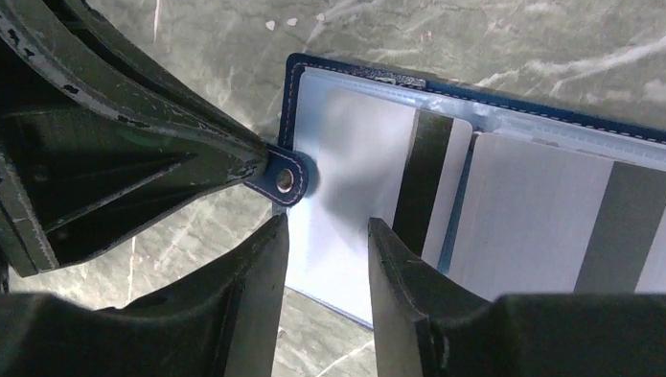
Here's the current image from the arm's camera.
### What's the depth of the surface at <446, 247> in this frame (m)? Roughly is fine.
Looks like 0.15 metres.

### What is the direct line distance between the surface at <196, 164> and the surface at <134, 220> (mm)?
Roughly 29 millimetres in a straight line.

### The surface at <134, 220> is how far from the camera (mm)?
Looks like 145 millimetres.

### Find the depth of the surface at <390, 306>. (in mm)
That's 78 millimetres.

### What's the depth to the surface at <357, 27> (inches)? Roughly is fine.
Close to 6 inches.

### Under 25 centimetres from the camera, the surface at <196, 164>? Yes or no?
Yes.

